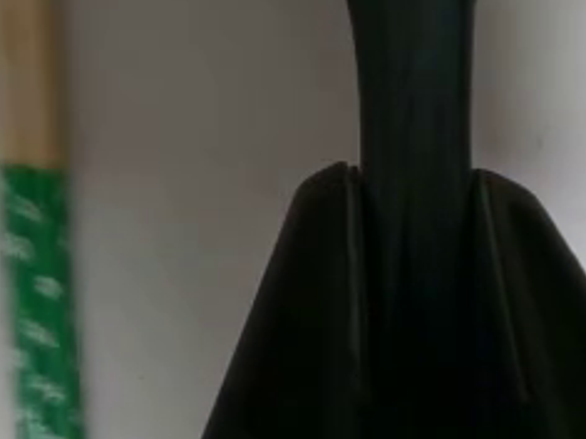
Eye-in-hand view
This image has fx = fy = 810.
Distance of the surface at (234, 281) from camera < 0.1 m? No.
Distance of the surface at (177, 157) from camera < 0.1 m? No.
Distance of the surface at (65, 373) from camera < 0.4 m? Yes.
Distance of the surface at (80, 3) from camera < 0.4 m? Yes.
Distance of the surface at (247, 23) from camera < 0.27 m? Yes.
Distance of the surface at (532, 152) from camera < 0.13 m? No.
